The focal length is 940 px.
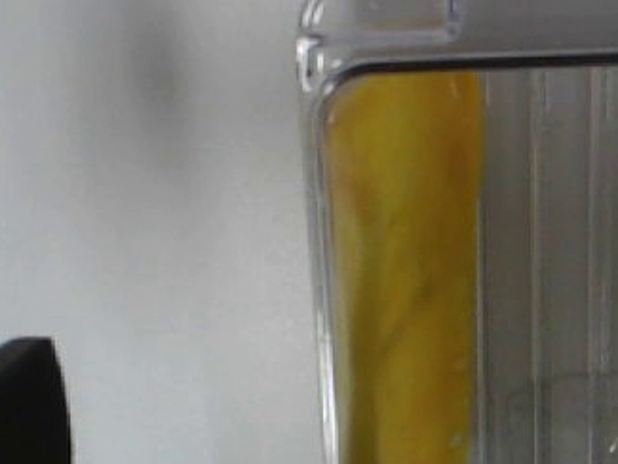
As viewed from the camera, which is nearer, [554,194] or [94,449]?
[554,194]

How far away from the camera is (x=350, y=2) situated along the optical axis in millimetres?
166

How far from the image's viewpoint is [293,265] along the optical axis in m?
0.182

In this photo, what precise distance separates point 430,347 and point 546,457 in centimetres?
3.9

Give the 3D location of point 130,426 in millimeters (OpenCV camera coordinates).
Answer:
(-35, 38, 196)

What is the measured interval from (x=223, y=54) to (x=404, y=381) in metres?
0.067

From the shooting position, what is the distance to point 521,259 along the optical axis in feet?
0.586

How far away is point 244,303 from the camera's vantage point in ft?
0.609

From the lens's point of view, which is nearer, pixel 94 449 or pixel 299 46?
pixel 299 46

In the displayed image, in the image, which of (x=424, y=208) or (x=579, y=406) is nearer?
(x=424, y=208)

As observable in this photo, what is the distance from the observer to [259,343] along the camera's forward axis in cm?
18.8

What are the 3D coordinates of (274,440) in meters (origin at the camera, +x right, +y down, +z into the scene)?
(-0.007, 0.042, 0.195)

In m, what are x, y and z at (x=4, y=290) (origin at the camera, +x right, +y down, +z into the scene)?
(-0.057, 0.011, 0.188)

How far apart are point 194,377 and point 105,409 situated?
0.75 inches

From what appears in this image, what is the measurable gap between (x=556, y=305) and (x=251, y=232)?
61mm

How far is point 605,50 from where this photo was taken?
16.5cm

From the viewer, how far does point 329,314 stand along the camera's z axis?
0.608ft

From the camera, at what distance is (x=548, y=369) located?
7.31 inches

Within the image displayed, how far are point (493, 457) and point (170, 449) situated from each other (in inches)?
2.56

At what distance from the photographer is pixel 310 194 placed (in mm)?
178

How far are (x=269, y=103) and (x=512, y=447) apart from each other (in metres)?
0.085
